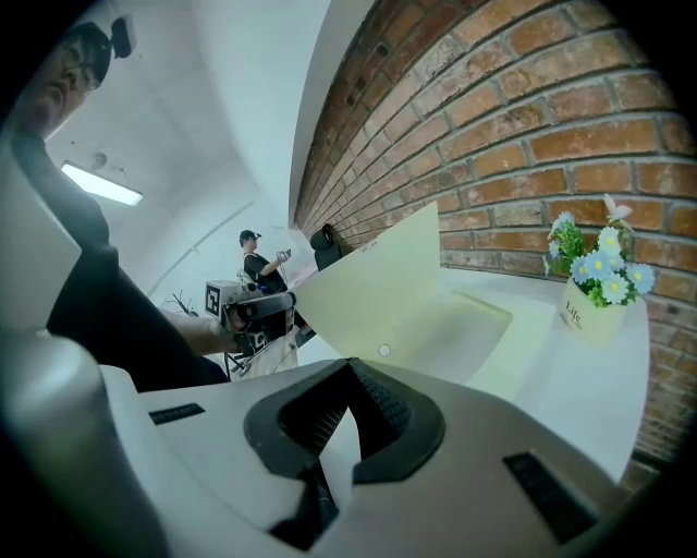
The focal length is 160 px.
> Depth estimate for the point at <237, 323>, please. Tell me briefly.
Somewhere near 26.0 cm.
> Give me the direct distance from the point at <237, 266> to the point at <315, 150>. Tell me briefly.
It's about 239.1 cm.
> Which of the point at <237, 266> and the point at <295, 177> is at the greater distance from the camera? Tell me briefly.
The point at <237, 266>, it's more distant.
> What distance separates the point at <303, 186> from the camera? Tell me briefly.
It's about 118.0 cm away.
> What depth does the camera see the point at <347, 128> at? Tell me briefly.
Roughly 45.5 cm from the viewpoint.
> Is the point at <418, 147> at a shallower depth than the point at <315, 150>? (yes/no)
Yes
> How long would a straight line from the point at <347, 128> to the point at <237, 323> be? Tell me briefly.
I get 66.6 cm.
